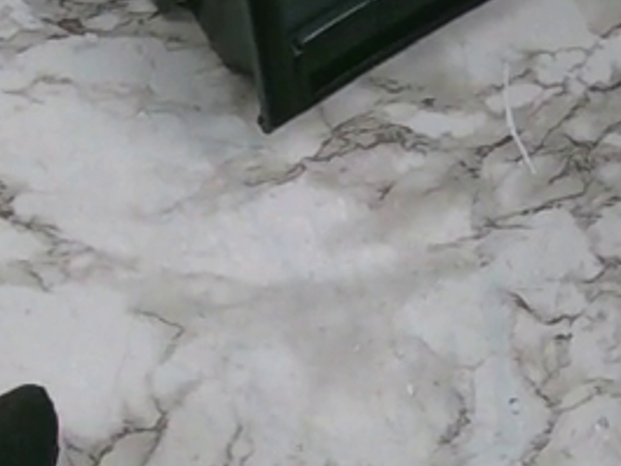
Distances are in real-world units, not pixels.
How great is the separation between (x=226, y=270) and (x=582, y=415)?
140 millimetres

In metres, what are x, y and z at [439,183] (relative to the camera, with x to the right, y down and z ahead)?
(0.045, -0.017, 0.352)

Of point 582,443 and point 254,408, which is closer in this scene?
point 254,408

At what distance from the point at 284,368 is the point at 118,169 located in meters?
0.081

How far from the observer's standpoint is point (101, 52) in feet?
1.052

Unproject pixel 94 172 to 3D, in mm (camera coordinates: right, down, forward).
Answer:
(-64, -18, 315)

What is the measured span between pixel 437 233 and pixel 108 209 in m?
0.110

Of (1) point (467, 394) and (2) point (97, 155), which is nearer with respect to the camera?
(2) point (97, 155)

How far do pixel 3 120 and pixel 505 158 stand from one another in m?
0.168

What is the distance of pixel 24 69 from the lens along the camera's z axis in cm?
31.3

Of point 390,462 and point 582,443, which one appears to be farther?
point 582,443

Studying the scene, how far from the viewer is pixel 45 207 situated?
12.18 inches

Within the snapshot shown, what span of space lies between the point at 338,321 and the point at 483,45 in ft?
0.376

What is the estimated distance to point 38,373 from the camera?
30.2 cm

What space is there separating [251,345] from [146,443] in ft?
0.145

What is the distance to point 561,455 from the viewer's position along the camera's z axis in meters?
0.354

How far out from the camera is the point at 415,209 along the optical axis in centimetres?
34.8

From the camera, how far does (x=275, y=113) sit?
0.983ft

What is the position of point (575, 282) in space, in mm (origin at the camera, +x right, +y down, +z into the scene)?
(97, 18, 365)

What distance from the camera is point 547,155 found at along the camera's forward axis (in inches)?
14.47

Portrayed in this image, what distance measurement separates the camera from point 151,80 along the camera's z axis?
325 millimetres
